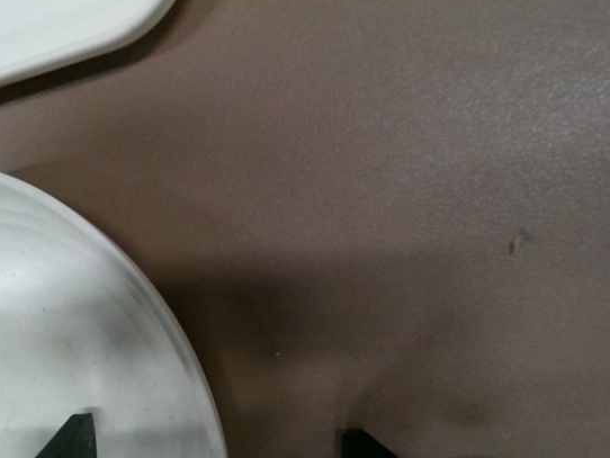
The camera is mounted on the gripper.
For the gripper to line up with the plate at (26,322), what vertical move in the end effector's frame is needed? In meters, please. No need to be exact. up 0.04
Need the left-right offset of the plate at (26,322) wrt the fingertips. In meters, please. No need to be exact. left 0.07
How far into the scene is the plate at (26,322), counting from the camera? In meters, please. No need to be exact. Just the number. 0.15
